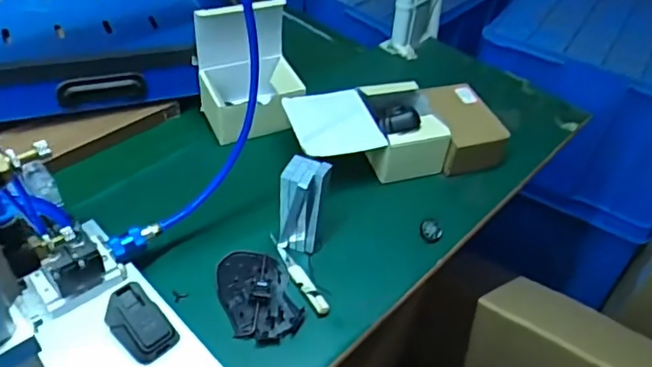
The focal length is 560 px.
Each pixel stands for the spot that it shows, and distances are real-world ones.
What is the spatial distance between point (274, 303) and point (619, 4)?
1092 mm

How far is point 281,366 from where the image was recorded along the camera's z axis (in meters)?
0.54

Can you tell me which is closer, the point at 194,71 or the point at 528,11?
the point at 194,71

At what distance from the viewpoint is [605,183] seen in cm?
116.2

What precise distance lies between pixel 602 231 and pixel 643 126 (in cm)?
29.3

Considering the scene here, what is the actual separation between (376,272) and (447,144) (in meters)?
0.20

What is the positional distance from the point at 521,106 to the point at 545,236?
0.64 meters

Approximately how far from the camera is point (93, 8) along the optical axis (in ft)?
3.14

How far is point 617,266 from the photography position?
1256 mm

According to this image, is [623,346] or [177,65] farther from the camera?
[623,346]

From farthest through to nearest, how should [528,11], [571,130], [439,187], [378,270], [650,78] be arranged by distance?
[528,11] > [650,78] > [571,130] > [439,187] > [378,270]

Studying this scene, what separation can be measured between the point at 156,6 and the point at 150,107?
1.024 feet

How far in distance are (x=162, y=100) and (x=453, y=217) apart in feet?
1.37

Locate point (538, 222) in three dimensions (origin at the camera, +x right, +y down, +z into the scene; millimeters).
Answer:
(527, 96, 1397)

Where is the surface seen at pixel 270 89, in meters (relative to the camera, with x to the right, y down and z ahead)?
(-0.080, -0.135, 0.808)

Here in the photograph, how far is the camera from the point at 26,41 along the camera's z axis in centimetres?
84.7

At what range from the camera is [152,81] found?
0.74 metres

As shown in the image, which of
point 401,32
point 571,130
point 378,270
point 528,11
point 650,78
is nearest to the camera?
point 378,270

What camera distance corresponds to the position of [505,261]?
4.841ft

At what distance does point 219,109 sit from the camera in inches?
28.73

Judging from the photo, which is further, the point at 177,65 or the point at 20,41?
the point at 20,41

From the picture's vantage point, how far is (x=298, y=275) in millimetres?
606

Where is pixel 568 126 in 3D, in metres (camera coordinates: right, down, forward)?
(0.360, -0.085, 0.833)
